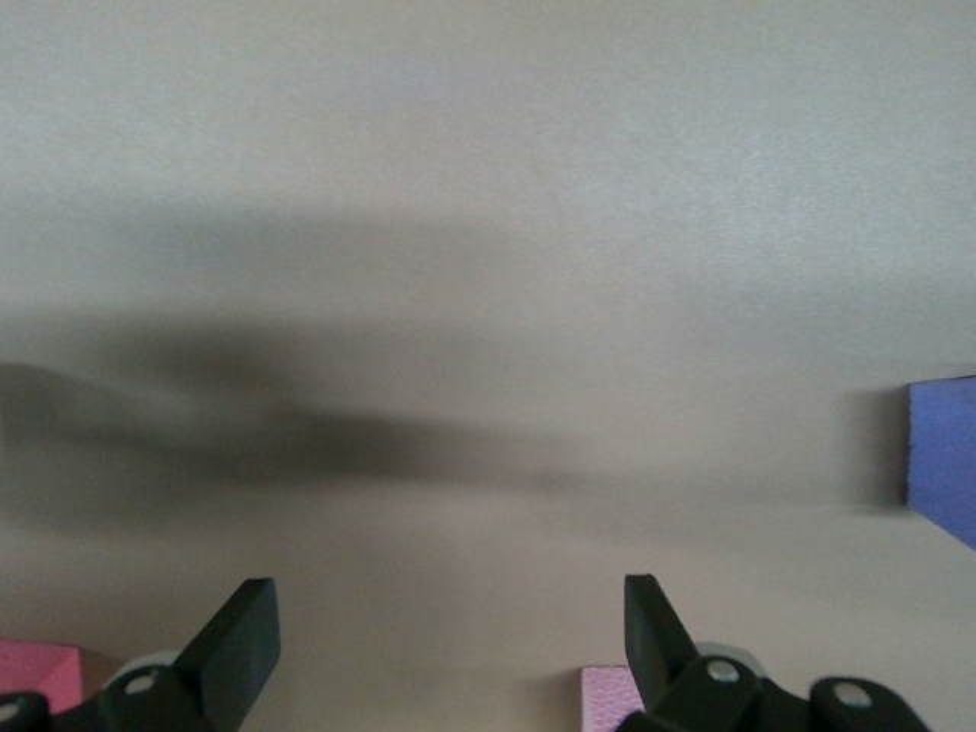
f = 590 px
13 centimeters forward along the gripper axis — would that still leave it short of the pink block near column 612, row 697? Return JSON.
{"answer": false}
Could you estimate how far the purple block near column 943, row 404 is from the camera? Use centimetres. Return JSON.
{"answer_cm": 23.5}
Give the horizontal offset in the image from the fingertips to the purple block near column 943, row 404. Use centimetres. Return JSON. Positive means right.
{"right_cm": 19.3}
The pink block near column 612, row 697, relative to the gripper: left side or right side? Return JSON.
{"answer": "right"}
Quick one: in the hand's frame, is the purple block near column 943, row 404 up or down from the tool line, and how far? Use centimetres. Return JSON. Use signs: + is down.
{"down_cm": -3.7}
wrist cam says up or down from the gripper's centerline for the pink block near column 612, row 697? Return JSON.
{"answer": "down"}
